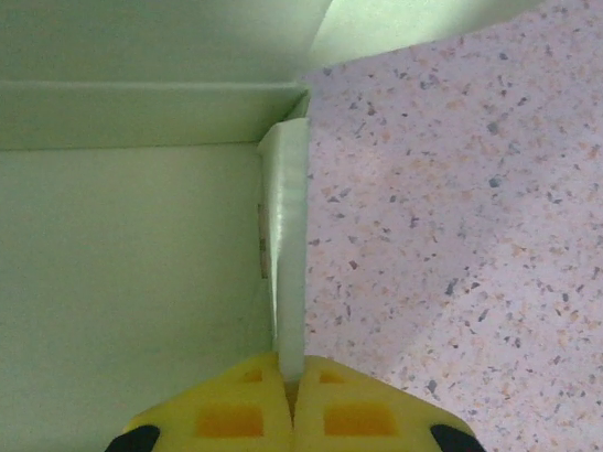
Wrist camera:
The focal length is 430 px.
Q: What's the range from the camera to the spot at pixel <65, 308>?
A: The depth is 108 mm.
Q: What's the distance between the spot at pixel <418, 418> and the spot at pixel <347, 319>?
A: The distance is about 61 mm.
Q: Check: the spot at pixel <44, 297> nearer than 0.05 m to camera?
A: Nope.
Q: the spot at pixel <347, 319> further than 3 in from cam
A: Yep.
